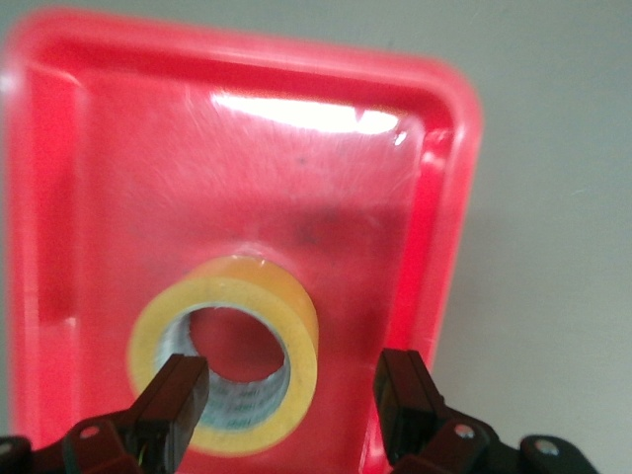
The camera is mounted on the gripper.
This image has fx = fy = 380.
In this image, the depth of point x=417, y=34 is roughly 23cm.
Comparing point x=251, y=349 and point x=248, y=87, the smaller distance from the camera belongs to point x=248, y=87.
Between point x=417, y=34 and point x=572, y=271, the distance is 18cm.
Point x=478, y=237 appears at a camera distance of 25cm.
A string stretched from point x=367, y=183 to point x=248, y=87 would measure 9cm.
